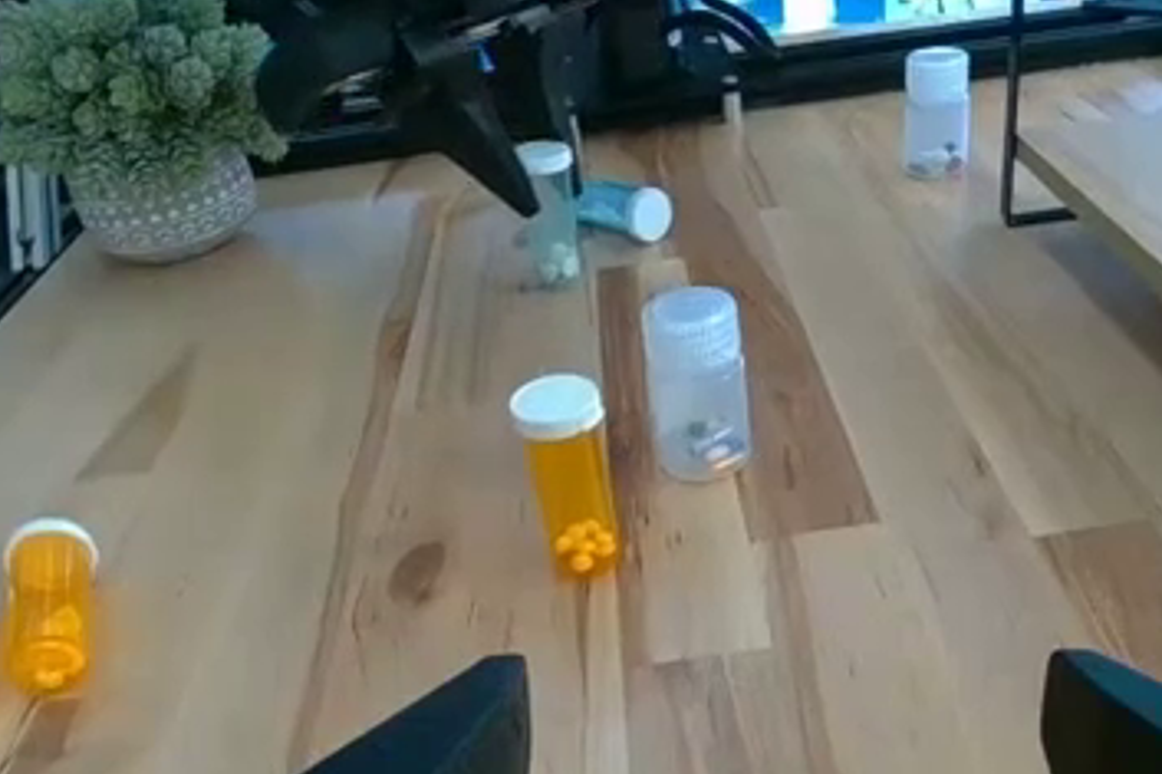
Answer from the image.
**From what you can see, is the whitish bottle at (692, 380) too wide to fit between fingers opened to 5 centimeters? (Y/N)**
N

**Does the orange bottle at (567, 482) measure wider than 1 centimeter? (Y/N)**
Y

